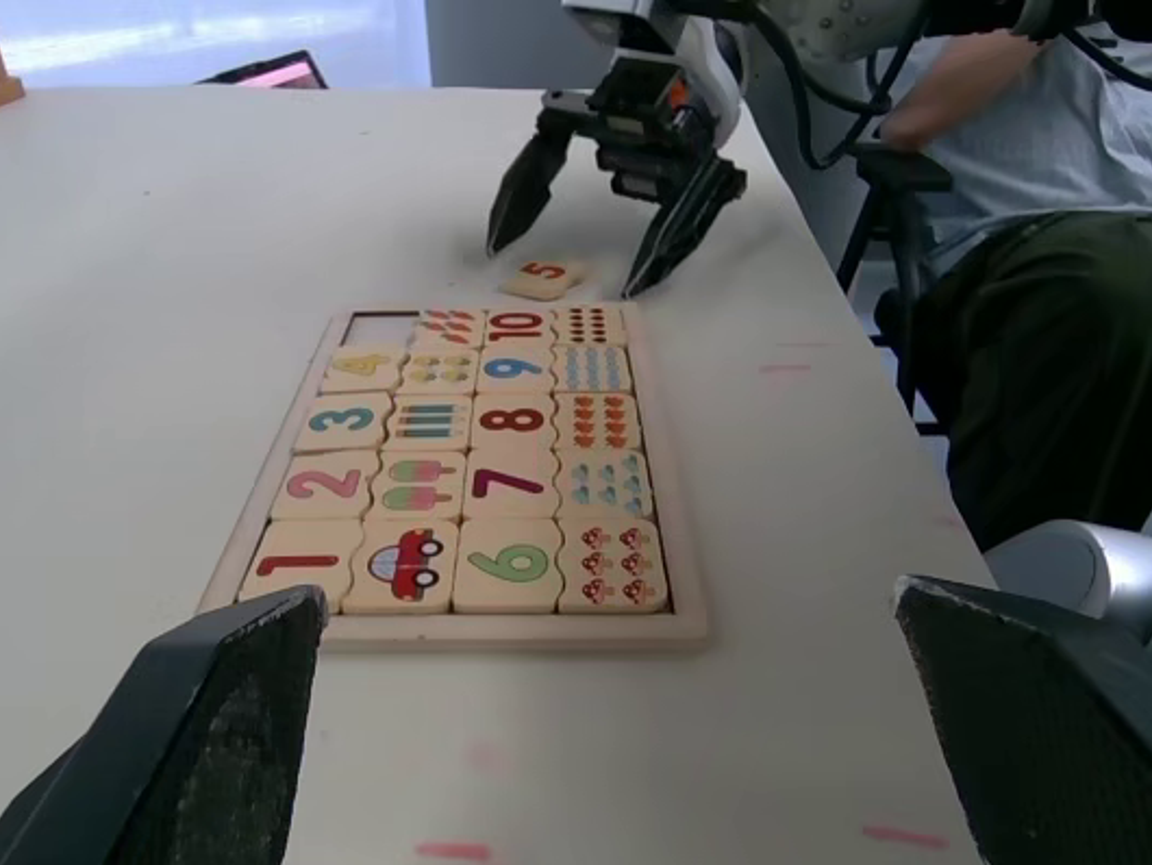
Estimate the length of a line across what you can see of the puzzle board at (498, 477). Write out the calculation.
Actual span ≈ 12.9 cm
Opposite edges: (259, 477), (677, 477)
Span in pixels = 677 − 259 = 418 px
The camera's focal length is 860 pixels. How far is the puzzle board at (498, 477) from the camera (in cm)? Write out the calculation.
Depth = focal length × actual span / span in pixels = 860 × 12.9 / 418 = 26.5 cm
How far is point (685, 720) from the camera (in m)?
0.194
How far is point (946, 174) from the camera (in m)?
1.066
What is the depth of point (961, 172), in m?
1.091
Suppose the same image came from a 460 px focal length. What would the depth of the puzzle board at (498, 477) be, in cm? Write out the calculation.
Depth = focal length × actual span / span in pixels = 460 × 12.9 / 418 = 14.2 cm
